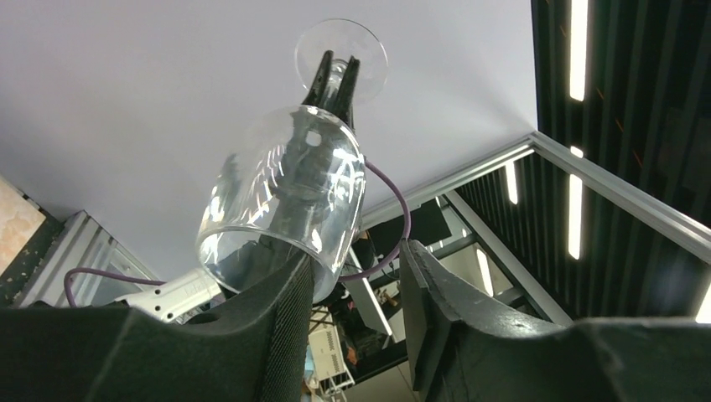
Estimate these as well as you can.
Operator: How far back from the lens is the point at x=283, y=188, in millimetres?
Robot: approx. 142 mm
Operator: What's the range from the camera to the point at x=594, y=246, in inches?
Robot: approx. 104.0 in
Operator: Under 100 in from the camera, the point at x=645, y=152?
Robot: yep
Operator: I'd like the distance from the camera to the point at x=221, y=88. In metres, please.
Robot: approx. 0.627 m
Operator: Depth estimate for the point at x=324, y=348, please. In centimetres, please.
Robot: approx. 289.6 cm
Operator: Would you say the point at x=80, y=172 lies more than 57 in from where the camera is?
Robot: nope
